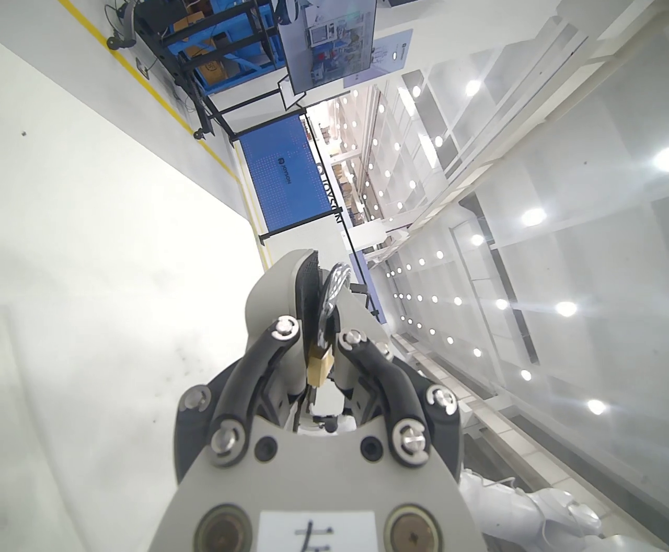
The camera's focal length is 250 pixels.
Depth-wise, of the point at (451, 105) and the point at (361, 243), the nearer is the point at (451, 105).
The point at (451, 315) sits 5.76 m from the camera.
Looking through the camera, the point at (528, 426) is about 4.07 m away.
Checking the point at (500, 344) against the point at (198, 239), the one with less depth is the point at (198, 239).
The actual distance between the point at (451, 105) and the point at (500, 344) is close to 4.36 m.
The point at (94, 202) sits 0.23 m from the camera.
